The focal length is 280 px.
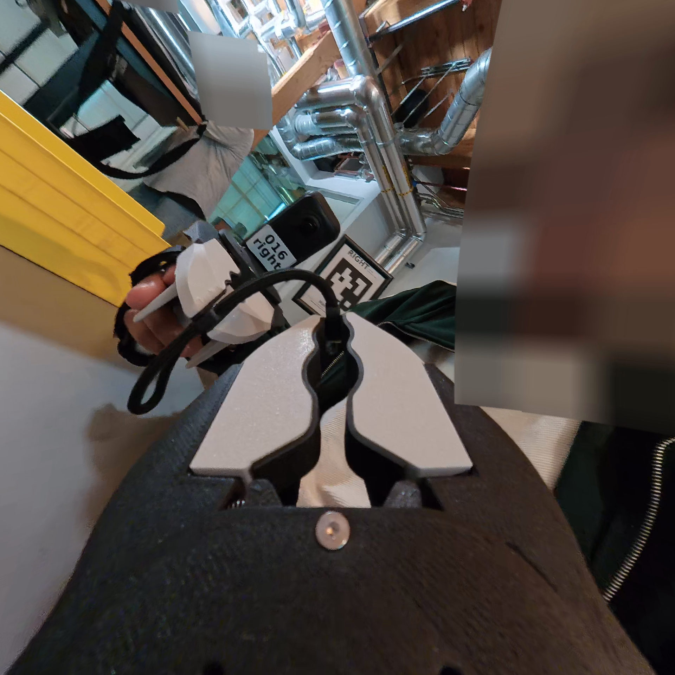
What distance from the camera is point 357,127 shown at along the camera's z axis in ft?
8.331

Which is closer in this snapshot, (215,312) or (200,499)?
(200,499)

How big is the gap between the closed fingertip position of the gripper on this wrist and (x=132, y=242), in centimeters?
30.3

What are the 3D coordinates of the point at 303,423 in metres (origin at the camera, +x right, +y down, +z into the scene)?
(-0.009, 0.022, 0.074)

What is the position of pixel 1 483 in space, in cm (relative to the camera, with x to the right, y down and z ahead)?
(-15.0, 6.5, 12.6)

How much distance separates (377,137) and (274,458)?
3005 millimetres

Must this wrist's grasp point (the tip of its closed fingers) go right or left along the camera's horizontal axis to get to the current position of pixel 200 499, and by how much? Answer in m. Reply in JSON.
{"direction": "left", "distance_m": 0.027}

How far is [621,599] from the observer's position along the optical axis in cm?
18.4

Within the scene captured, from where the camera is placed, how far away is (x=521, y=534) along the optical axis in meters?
0.053

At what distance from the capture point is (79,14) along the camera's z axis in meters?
1.316

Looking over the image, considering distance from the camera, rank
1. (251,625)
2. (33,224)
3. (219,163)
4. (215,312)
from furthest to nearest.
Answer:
(219,163), (33,224), (215,312), (251,625)

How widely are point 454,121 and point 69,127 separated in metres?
6.026

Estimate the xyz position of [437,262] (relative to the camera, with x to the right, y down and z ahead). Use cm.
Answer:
(113.7, -85.7, 321.8)

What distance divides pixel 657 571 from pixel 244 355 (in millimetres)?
311

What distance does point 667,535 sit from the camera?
18.5 cm

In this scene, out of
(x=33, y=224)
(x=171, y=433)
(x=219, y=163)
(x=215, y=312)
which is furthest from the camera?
(x=219, y=163)

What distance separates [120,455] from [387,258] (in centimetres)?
355.5

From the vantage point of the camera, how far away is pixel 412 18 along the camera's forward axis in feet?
6.339

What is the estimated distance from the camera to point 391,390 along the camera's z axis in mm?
84

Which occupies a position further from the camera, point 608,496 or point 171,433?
point 608,496

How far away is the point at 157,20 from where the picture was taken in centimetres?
433.8

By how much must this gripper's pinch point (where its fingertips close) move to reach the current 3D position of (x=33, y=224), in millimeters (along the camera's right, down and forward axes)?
(-293, -100, 130)

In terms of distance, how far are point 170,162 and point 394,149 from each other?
1883 mm

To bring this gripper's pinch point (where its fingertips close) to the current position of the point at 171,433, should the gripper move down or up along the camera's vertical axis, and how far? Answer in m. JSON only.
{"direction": "down", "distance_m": 0.034}

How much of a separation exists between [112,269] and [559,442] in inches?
19.06

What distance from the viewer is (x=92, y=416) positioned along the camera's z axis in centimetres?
19.1
